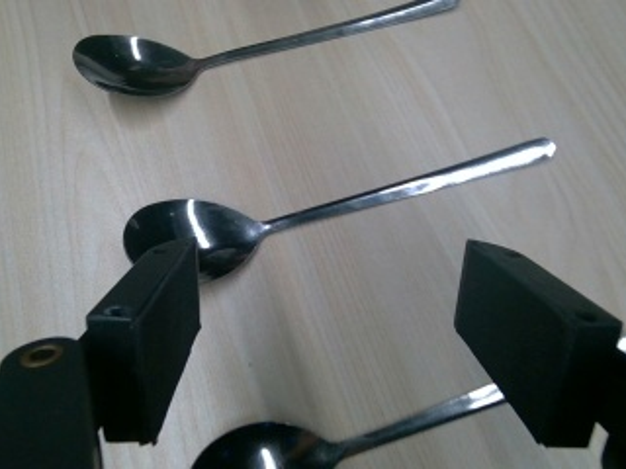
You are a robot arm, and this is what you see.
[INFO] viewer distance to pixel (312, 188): 18.3 centimetres
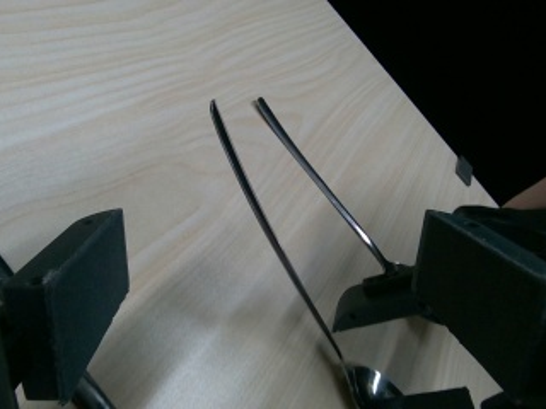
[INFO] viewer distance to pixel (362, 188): 27.6 centimetres
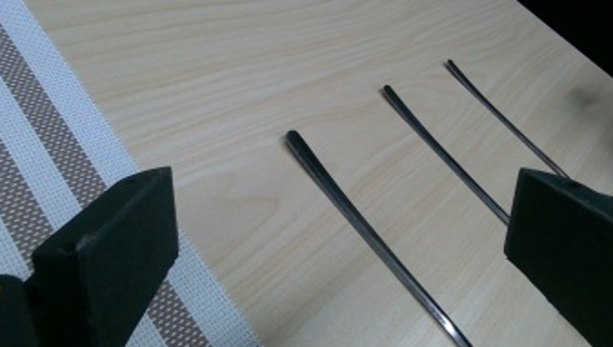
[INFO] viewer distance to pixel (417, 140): 24.6 centimetres
